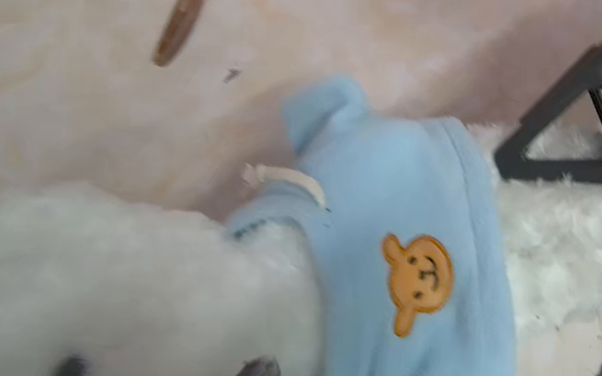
sensor-to-spot at pixel <227, 315> distance - 204 millimetres
which farther the spot at pixel <380, 315> or the spot at pixel <185, 176> - The spot at pixel <185, 176>
the spot at pixel <248, 79> camera range - 362 millimetres
